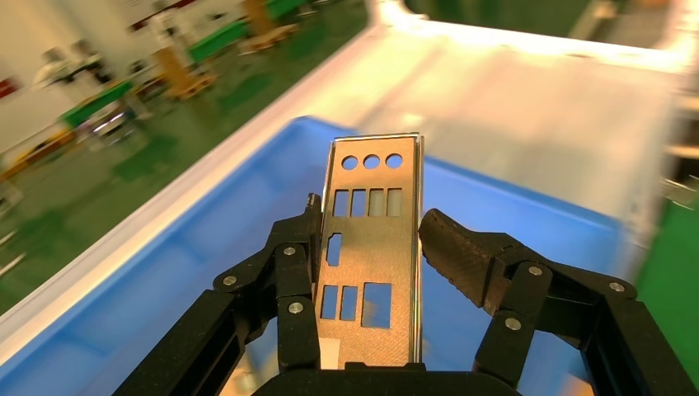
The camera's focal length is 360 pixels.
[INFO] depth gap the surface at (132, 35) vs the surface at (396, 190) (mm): 2823
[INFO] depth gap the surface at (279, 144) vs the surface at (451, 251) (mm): 305
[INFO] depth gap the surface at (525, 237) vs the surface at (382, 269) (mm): 162
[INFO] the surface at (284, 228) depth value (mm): 137
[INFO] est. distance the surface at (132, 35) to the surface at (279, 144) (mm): 3362
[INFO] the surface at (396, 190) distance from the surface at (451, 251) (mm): 41
